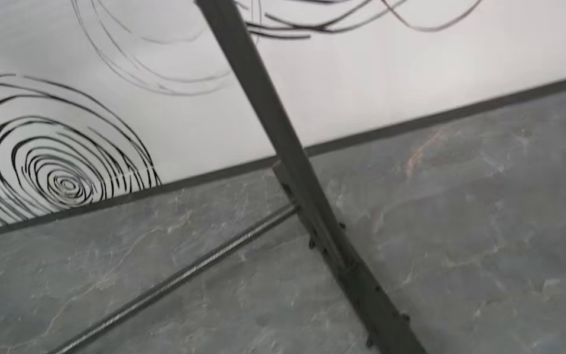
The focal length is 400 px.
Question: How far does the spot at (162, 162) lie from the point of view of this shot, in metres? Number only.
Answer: 0.559

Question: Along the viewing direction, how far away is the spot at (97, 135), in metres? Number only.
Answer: 0.547

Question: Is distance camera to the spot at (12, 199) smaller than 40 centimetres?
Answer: no

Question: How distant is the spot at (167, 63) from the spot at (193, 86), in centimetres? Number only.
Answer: 3.7

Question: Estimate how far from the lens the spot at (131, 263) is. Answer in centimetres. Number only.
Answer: 46.2

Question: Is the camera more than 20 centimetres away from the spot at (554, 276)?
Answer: yes

